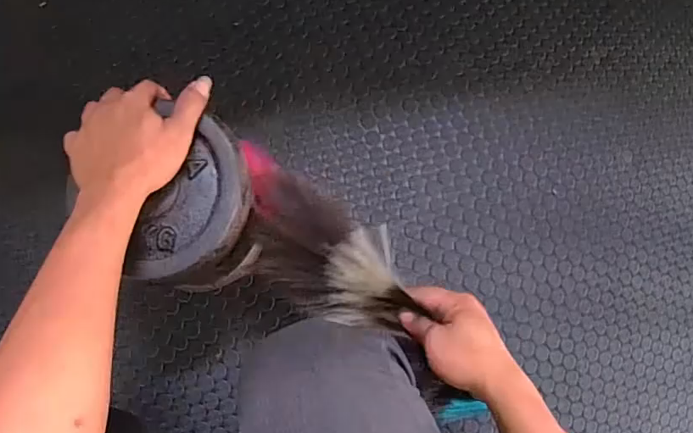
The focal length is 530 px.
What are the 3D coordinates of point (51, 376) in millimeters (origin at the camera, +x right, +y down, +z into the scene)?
(-164, 83, 246)

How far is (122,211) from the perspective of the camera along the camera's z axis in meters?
0.341

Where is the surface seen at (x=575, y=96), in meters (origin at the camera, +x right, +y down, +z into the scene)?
(0.332, -0.184, 0.703)

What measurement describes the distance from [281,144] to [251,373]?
0.363 metres

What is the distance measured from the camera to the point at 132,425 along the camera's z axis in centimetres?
44.1

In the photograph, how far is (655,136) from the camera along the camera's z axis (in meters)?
0.715

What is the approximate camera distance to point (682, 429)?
0.642 metres

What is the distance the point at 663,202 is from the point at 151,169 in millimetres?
703

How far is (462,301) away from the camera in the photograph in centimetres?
43.5

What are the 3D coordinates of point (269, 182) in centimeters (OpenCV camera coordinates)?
(-7.0, -3.2, 47.6)

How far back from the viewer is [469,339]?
39.1 cm

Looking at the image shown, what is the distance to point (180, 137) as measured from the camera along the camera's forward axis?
1.279 feet

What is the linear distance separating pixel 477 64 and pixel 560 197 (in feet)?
0.703

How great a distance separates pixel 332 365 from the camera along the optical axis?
0.330m

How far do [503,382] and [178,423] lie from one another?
408 millimetres

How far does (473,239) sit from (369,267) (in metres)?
0.260

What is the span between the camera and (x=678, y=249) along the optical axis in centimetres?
68.7
